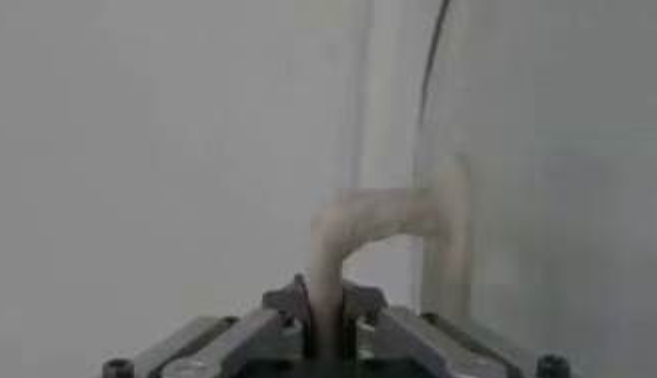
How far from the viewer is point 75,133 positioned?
509 mm

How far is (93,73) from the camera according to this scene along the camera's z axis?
50.6cm

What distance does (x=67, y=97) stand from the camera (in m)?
0.51

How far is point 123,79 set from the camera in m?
0.51

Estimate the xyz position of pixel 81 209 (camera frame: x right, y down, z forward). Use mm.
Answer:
(-197, 16, 513)

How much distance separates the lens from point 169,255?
1.719ft

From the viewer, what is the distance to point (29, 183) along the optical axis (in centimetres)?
50.8

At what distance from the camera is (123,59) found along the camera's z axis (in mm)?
507

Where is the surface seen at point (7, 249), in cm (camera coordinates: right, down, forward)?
(-25.6, 4.8, 51.0)

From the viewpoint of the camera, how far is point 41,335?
1.712ft

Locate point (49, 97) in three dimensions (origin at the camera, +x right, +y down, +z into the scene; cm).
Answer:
(-22.2, -7.3, 50.4)

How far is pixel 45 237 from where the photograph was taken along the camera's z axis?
514 millimetres
